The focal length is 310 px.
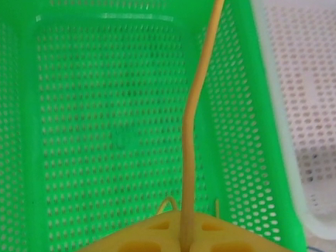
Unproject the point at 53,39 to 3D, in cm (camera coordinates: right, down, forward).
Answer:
(-12.9, -9.7, 34.4)

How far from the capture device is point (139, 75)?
14.18 inches

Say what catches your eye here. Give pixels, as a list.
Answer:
- yellow cable (199,81)

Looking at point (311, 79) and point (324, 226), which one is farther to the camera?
point (311, 79)

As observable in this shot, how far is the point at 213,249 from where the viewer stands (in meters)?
0.071

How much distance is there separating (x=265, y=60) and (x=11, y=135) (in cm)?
24.8

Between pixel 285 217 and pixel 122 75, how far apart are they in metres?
0.228

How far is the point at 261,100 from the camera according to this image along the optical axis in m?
0.284

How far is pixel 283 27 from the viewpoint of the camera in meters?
0.426

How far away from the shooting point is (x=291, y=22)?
0.431 m

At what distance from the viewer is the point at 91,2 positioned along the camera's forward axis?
34.6 cm

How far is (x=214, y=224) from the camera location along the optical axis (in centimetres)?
8.2

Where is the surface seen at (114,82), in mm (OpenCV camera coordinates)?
(-60, -50, 351)

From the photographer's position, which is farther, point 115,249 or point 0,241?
point 0,241

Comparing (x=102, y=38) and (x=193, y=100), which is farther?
(x=102, y=38)

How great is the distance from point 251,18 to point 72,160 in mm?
234

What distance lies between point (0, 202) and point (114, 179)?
0.363 feet

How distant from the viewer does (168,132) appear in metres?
0.353
